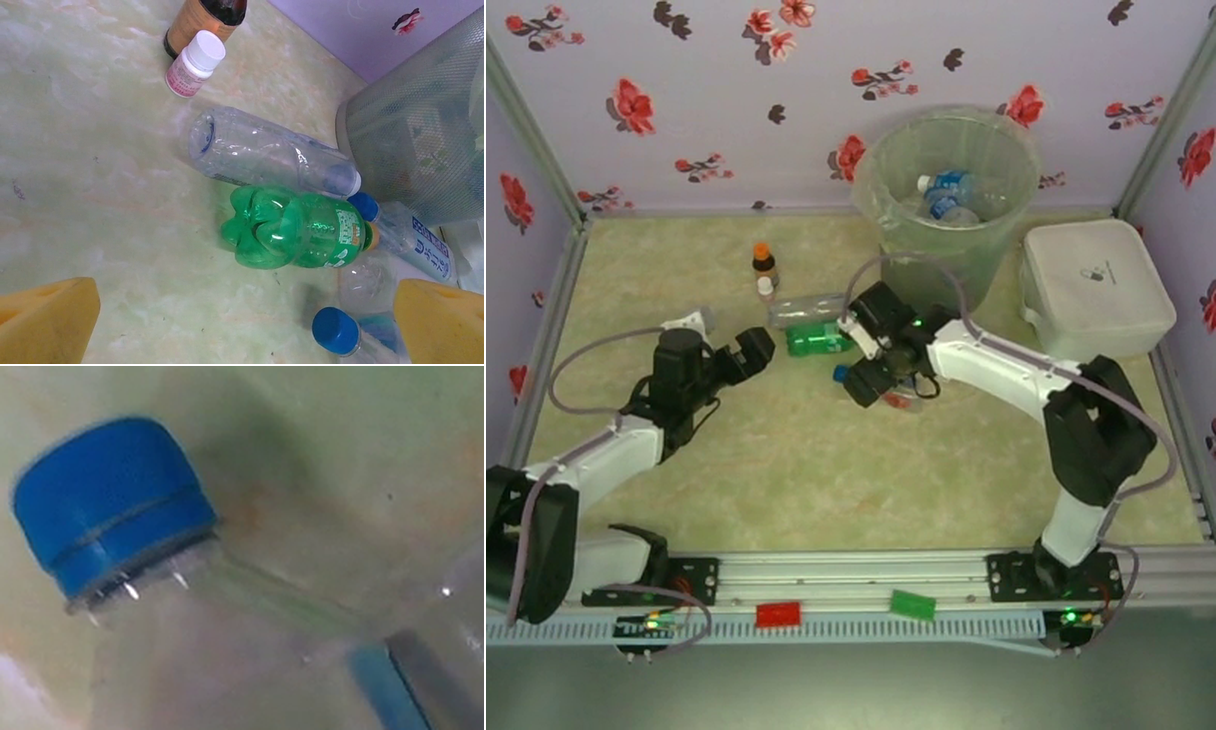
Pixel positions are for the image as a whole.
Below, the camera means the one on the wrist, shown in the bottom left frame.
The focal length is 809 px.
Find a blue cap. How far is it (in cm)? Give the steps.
Location: (110, 505)
Opposite edges: (30, 550), (188, 458)
Size in pixels = sqrt((188 - 30)^2 + (550 - 458)^2) = 183 px
Real size: about 2.9 cm
Depth = focal length * real size / size in pixels = 809 * 2.9 / 183 = 12.8 cm
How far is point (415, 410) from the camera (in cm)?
16.7
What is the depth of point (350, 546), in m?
0.168
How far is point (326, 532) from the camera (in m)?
0.167
